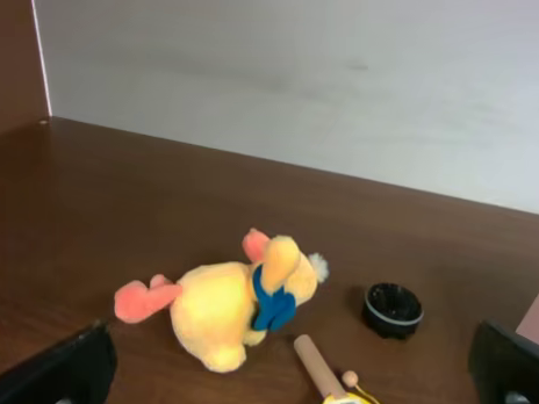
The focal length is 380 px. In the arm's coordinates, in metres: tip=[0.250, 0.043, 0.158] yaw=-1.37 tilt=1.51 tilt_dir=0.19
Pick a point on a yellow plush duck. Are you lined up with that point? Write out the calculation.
Yellow plush duck: pixel (232, 301)
Where the gripper would land, going straight down: below the picture
Error right in the picture ≈ -0.027 m
Error up in the picture ≈ 0.133 m
Picture right, in the arm's axes = (cos(yaw), sin(yaw)) = (cos(-1.37), sin(-1.37)) = (0.199, -0.980)
Picture up, in the arm's axes = (-sin(yaw), cos(yaw)) = (0.980, 0.199)
Move = error right · picture right + error up · picture up = -0.027 · (0.199, -0.980) + 0.133 · (0.980, 0.199) = (0.125, 0.053) m
Goal = tip + move = (0.250, 0.043) + (0.125, 0.053) = (0.375, 0.096) m
Distance to move = √(0.125² + 0.053²) = 0.136 m
Lined up (within 0.02 m)? 0.136 ≥ 0.02, so no
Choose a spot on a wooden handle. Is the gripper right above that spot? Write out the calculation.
Wooden handle: pixel (321, 373)
Where the gripper would land, going straight down: below the picture
Error right in the picture ≈ 0.043 m
Error up in the picture ≈ 0.115 m
Picture right, in the arm's axes = (cos(yaw), sin(yaw)) = (cos(-1.37), sin(-1.37)) = (0.199, -0.980)
Picture up, in the arm's axes = (-sin(yaw), cos(yaw)) = (0.980, 0.199)
Move = error right · picture right + error up · picture up = 0.043 · (0.199, -0.980) + 0.115 · (0.980, 0.199) = (0.121, -0.019) m
Goal = tip + move = (0.250, 0.043) + (0.121, -0.019) = (0.371, 0.024) m
Distance to move = √(0.121² + (-0.019)²) = 0.122 m
Lined up (within 0.02 m)? 0.122 ≥ 0.02, so no
